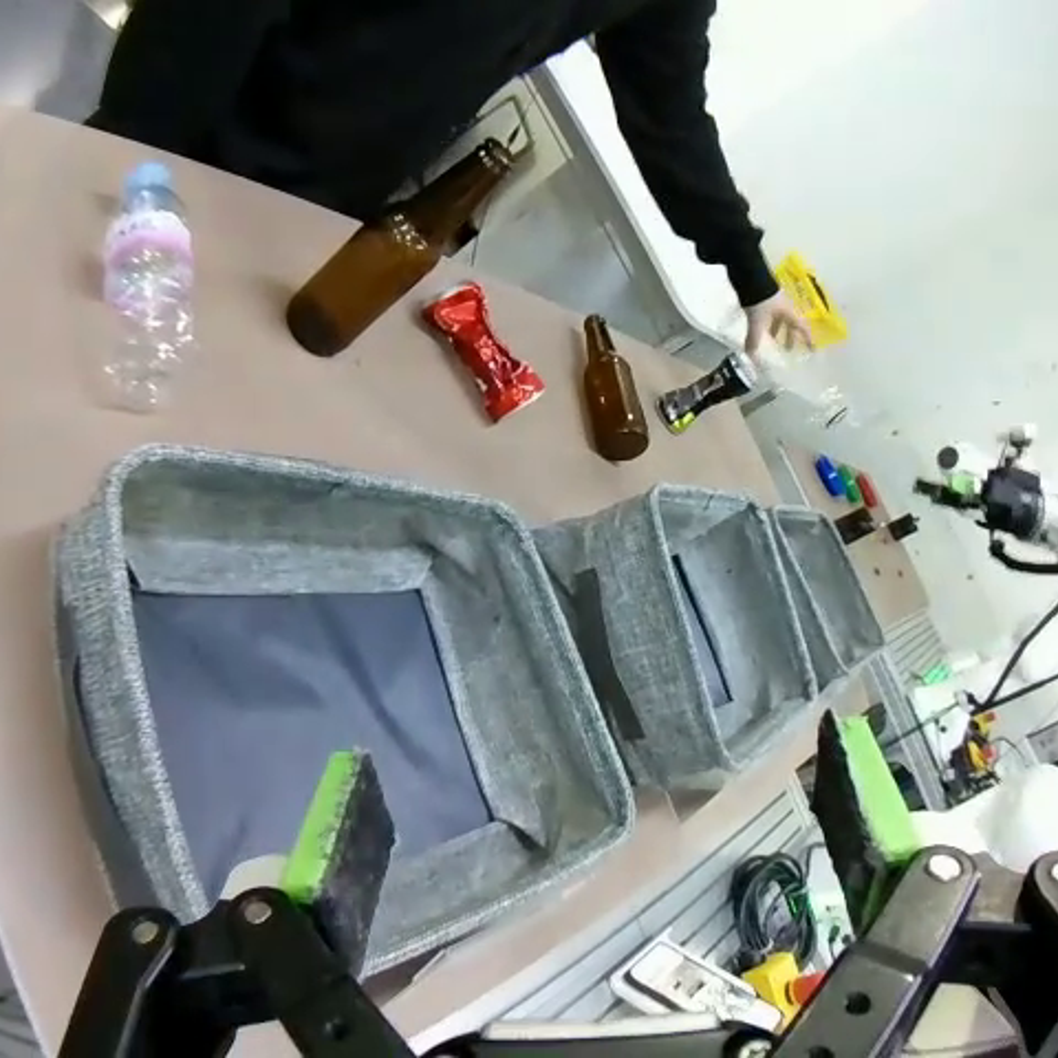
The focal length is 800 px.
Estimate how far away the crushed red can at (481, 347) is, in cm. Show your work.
Physical size ≈ 11.7 cm
Endpoints: (445, 292), (520, 406)
Size in pixels = √((520 − 445)² + (406 − 292)²) = 136 px
Depth = focal length × physical size / size in pixels = 800 × 11.7 / 136 = 68.8 cm
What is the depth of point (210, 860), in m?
0.313
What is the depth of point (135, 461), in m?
0.285
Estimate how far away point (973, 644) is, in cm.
321.8
